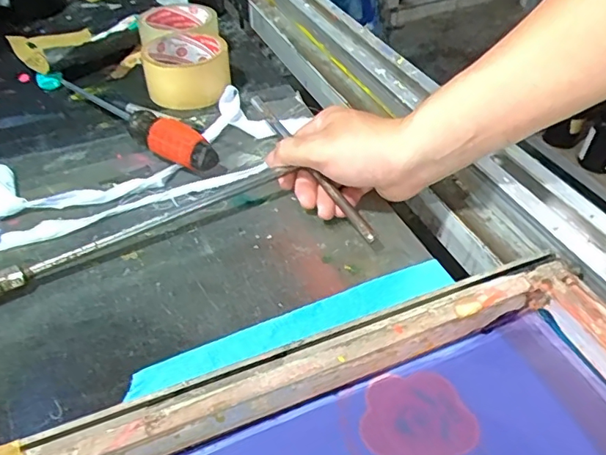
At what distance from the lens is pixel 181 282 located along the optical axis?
38.0 cm

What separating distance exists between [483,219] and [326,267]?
0.14 meters

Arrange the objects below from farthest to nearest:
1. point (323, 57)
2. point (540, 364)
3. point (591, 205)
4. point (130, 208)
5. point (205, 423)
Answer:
point (323, 57), point (130, 208), point (591, 205), point (540, 364), point (205, 423)

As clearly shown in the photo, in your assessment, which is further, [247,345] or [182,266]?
[182,266]

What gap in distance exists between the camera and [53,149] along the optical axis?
50.4 cm

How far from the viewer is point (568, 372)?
1.080 feet

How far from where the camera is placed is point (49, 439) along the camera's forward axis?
10.79 inches

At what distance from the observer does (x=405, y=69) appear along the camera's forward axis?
57.0cm

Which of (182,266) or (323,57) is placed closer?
(182,266)

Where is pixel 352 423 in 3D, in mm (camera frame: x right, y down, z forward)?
(28, 111, 301)

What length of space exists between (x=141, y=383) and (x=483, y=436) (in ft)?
0.66

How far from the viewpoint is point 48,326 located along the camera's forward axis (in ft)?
1.16

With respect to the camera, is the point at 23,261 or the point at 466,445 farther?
the point at 23,261

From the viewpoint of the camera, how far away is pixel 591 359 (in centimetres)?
32.6

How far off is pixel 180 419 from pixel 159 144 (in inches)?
10.56

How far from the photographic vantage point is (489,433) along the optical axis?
0.979 ft

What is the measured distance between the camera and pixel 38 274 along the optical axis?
0.38 m

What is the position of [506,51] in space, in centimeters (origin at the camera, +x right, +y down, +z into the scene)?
(14.0, -12.0, 36.7)

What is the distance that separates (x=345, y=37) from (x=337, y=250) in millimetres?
348

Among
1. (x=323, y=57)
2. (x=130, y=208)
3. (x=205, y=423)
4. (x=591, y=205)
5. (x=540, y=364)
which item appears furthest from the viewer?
(x=323, y=57)

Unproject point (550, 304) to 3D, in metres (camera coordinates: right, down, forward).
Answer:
(0.161, 0.050, 0.349)

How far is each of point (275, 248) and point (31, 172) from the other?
0.24 metres

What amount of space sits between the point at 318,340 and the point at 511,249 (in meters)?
0.18
